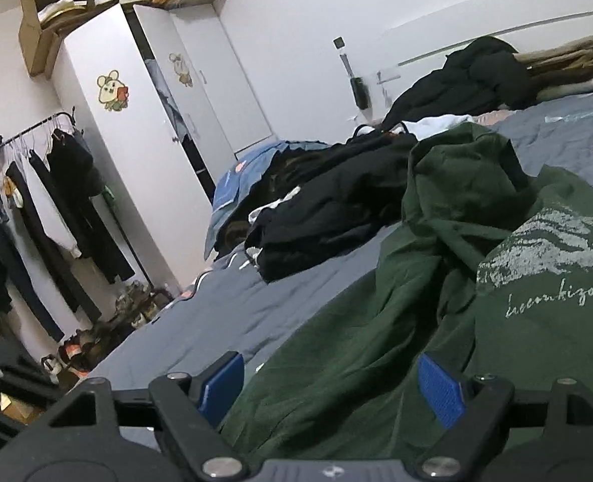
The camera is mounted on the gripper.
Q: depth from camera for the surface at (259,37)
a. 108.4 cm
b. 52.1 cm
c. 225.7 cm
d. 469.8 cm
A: c. 225.7 cm
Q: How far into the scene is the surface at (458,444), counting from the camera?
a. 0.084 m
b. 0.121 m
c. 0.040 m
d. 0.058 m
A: d. 0.058 m
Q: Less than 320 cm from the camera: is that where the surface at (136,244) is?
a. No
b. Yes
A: b. Yes
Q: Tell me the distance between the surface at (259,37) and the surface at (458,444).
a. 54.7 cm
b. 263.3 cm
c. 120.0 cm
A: b. 263.3 cm
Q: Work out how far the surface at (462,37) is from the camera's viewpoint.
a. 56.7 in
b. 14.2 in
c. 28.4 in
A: a. 56.7 in
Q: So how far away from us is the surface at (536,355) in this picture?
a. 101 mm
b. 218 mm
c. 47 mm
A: b. 218 mm
